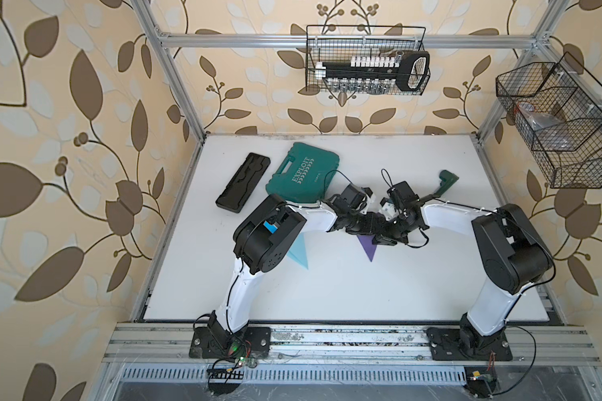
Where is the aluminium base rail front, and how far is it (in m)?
(560, 343), 0.755 m
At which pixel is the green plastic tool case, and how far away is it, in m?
(304, 173), 1.043 m
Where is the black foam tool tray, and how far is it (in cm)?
(237, 192), 103.5 cm
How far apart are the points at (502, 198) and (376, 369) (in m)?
0.731
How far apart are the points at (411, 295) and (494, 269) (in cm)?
40.5
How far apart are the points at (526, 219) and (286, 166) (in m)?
0.774
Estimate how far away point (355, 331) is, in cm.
77.6
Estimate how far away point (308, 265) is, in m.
0.886
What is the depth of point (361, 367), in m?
0.714
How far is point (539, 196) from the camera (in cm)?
94.1
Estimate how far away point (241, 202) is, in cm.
100.4
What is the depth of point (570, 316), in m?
0.820
